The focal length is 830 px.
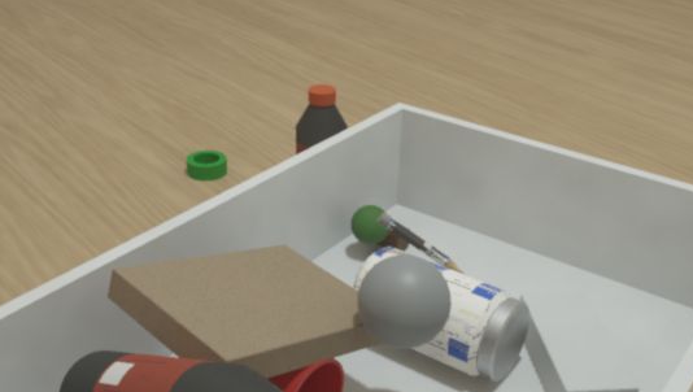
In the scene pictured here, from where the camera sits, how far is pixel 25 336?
22.31 inches

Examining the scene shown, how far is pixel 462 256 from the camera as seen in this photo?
852 mm

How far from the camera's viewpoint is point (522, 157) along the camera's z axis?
830 mm

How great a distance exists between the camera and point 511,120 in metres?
1.196

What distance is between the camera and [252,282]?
0.612 m

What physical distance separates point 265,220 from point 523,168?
270 mm

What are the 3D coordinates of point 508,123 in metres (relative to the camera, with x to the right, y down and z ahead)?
(0.231, -0.103, 1.182)

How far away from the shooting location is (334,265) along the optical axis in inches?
32.73

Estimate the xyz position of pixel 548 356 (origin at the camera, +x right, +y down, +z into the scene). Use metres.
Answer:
(0.163, 0.129, 0.661)

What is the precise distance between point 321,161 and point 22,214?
0.355 metres

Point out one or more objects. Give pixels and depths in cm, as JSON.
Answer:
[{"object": "ball", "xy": [404, 301], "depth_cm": 55.3}, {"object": "box", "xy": [578, 360], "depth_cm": 65.2}]

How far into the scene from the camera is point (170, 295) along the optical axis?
22.07 inches

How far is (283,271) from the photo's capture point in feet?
2.115
